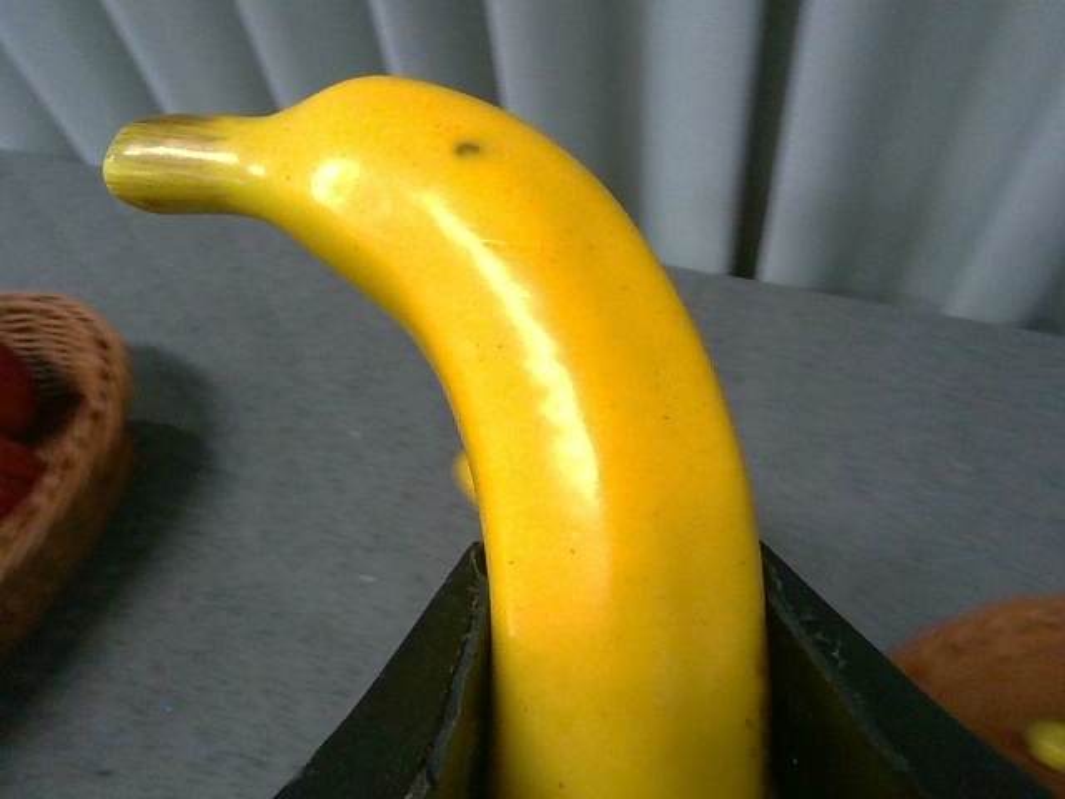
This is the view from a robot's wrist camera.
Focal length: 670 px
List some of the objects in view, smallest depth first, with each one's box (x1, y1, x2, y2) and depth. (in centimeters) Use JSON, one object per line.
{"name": "brown bowl", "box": [894, 594, 1065, 797], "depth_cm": 21.3}
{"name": "red apple", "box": [0, 434, 45, 518], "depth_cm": 32.1}
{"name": "red apple", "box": [0, 341, 38, 438], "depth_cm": 37.0}
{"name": "gray curtain", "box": [0, 0, 1065, 333], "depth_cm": 37.6}
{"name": "brown wicker basket", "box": [0, 293, 131, 663], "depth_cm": 38.3}

